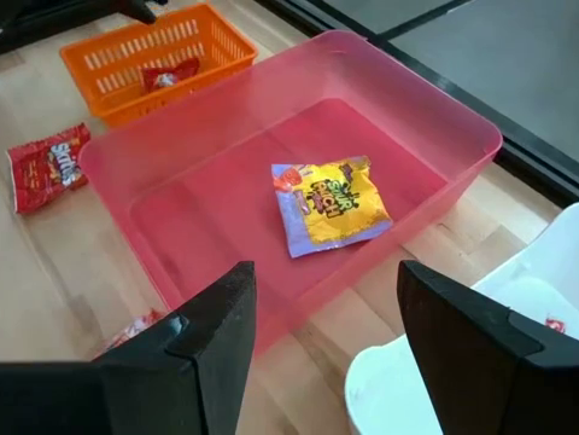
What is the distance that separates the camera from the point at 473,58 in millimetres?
1835

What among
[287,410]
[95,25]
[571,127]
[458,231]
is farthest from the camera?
[571,127]

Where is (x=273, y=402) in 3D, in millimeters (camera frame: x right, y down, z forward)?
(-10, 115, 244)

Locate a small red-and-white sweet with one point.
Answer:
[554, 325]

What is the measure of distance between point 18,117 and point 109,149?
0.18 meters

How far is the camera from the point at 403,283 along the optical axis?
108 mm

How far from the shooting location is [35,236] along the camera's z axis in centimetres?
31.7

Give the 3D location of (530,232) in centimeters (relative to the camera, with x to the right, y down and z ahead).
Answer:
(19.2, 1.2, 30.6)

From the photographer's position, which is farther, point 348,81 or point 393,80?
point 348,81

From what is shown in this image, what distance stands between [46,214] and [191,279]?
0.14 metres

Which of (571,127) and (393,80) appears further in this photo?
(571,127)

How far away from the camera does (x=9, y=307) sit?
284 mm

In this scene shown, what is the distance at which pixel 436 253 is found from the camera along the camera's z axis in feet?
0.98

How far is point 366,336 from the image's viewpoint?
26.5cm

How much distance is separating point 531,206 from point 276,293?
0.22 m

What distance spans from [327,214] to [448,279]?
0.21 m

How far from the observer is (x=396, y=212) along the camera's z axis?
32.1 centimetres

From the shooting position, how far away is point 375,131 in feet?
1.23
